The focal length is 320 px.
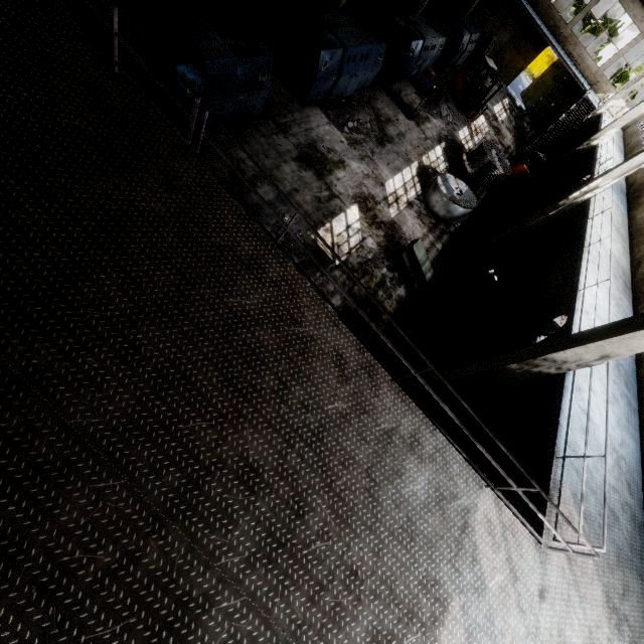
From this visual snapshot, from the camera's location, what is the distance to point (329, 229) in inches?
407

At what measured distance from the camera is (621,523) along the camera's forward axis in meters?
5.34

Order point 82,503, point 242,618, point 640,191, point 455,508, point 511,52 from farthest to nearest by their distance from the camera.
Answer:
point 511,52 > point 640,191 > point 455,508 > point 242,618 > point 82,503

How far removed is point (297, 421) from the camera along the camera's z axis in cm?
313

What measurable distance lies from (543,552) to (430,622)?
2160 millimetres

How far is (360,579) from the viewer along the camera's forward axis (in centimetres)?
289

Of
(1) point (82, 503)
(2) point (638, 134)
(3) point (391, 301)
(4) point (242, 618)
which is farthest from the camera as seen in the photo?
(2) point (638, 134)

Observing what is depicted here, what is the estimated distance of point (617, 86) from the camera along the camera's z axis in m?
41.0

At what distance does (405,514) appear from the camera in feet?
11.0

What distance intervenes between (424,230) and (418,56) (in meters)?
10.9

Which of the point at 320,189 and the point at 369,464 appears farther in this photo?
the point at 320,189

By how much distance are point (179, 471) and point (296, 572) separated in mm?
1279

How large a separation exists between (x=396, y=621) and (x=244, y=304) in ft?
10.7

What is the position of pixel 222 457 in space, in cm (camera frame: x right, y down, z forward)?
(-83, 113, 269)

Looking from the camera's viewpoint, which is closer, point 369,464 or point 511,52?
point 369,464

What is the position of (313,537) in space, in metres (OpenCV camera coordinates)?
(-0.07, 1.89, 2.82)

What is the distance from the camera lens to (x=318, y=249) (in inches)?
385

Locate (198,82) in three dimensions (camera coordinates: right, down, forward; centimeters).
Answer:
(-299, -582, 781)

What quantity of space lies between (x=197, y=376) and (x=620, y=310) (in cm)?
1173

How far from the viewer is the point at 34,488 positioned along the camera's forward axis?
2.07 meters

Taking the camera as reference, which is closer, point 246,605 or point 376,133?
point 246,605

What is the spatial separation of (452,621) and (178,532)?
9.40 ft

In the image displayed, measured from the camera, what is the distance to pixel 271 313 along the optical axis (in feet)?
11.2
